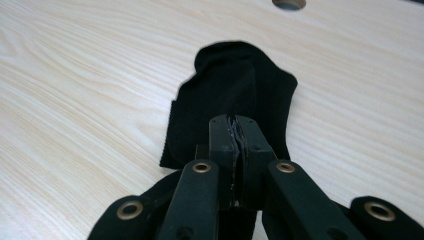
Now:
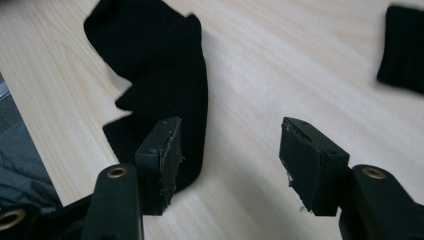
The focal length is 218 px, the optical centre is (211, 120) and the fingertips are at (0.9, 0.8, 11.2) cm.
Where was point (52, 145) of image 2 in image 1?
out of view
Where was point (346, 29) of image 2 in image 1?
[147, 121]
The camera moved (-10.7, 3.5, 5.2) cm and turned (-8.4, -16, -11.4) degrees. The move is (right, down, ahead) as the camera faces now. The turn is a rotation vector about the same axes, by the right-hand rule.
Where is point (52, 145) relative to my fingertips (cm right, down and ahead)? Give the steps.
In image 1: out of view, so can't triangulate
Depth ≈ 18.2 cm
Right of the camera = (x - centre x) · depth / focal length = (52 - 211) · 18.2 / 218 = -13.3 cm
Down from the camera = (y - centre y) · depth / focal length = (145 - 120) · 18.2 / 218 = 2.1 cm
From the fingertips = (right, down, depth) - fingertips = (-13.3, 2.1, 18.2) - (0.9, 0.8, 11.2) = (-14.2, 1.3, 7.0) cm
Would the fingertips close on that exact spot? no
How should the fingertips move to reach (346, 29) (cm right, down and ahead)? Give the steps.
In image 1: (147, 121)
Lens distortion: small
With the camera's turn undone = (147, 121) rotated by (8.4, 16, 11.4) degrees = (213, 83)
Shift in x = 213 - 346 = -133 px
Pixels from centre = 213 - 211 = 2 px
Depth = (focal length · move right - pixels from centre · move ahead) / shift = (218 · (-10.7) - 2 · 5.2) / (-133) = (-2332.6 - 10.4) / (-133) = -2343 / (-133) = 17.6 cm
Right of the camera ≈ 11.1 cm
Down from the camera ≈ -7.5 cm
From the fingertips = (right, down, depth) - fingertips = (11.1, -7.5, 17.6) - (0.9, 0.8, 11.2) = (10.2, -8.3, 6.4) cm
Would the fingertips close on that exact spot? no
